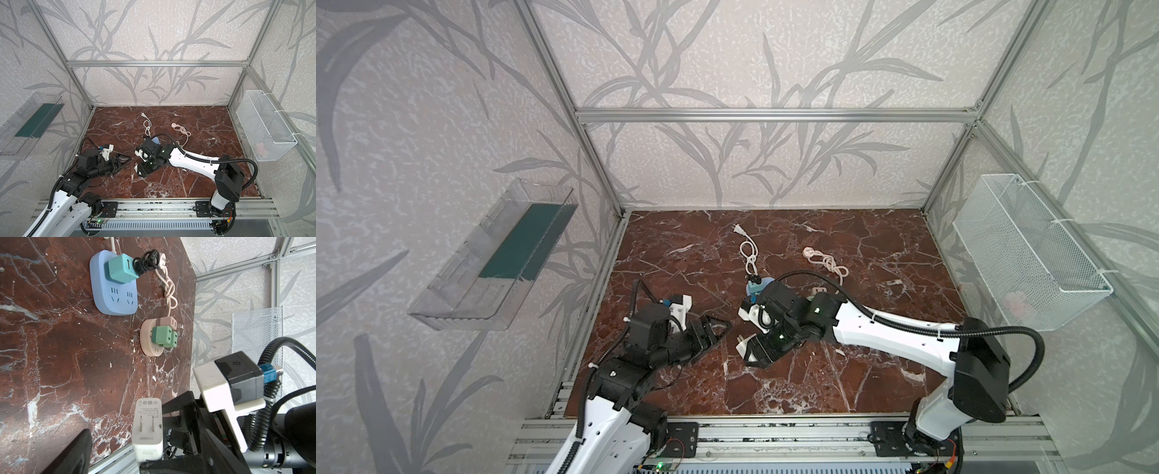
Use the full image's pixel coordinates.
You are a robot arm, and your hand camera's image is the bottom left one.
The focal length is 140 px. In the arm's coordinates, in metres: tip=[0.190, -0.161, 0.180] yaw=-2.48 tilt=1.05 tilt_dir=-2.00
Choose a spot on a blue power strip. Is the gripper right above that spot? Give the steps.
Blue power strip: at (101, 300)
Spot straight below the gripper: (38, 394)
Error right in the image ≈ 0.086 m
Error up in the image ≈ 0.137 m
Image right, in the arm's axes = (cos(yaw), sin(yaw)) = (cos(-2.48), sin(-2.48)) = (-0.789, -0.614)
Image up, in the arm's axes = (-sin(yaw), cos(yaw)) = (0.614, -0.789)
Move = error right × image right + error up × image up = 0.086 × (-0.789, -0.614) + 0.137 × (0.614, -0.789) = (0.016, -0.161) m
Goal = tip + move = (0.190, -0.161) + (0.016, -0.161) = (0.206, -0.322) m
Distance to move = √(0.016² + (-0.161)²) = 0.162 m
Lined up (within 0.02 m)? 0.162 ≥ 0.02, so no
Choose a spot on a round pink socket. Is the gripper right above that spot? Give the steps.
Round pink socket: at (147, 345)
Spot straight below the gripper: (38, 394)
Error right in the image ≈ 0.232 m
Error up in the image ≈ 0.069 m
Image right, in the arm's axes = (cos(yaw), sin(yaw)) = (cos(-2.48), sin(-2.48)) = (-0.789, -0.614)
Image up, in the arm's axes = (-sin(yaw), cos(yaw)) = (0.614, -0.789)
Move = error right × image right + error up × image up = 0.232 × (-0.789, -0.614) + 0.069 × (0.614, -0.789) = (-0.141, -0.197) m
Goal = tip + move = (0.190, -0.161) + (-0.141, -0.197) = (0.049, -0.358) m
Distance to move = √((-0.141)² + (-0.197)²) = 0.242 m
Lined up (within 0.02 m)? 0.242 ≥ 0.02, so no
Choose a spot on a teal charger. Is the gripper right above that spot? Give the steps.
Teal charger: at (120, 269)
Spot straight below the gripper: (38, 394)
Error right in the image ≈ 0.088 m
Error up in the image ≈ 0.173 m
Image right, in the arm's axes = (cos(yaw), sin(yaw)) = (cos(-2.48), sin(-2.48)) = (-0.789, -0.614)
Image up, in the arm's axes = (-sin(yaw), cos(yaw)) = (0.614, -0.789)
Move = error right × image right + error up × image up = 0.088 × (-0.789, -0.614) + 0.173 × (0.614, -0.789) = (0.037, -0.191) m
Goal = tip + move = (0.190, -0.161) + (0.037, -0.191) = (0.227, -0.352) m
Distance to move = √(0.037² + (-0.191)²) = 0.195 m
Lined up (within 0.02 m)? 0.195 ≥ 0.02, so no
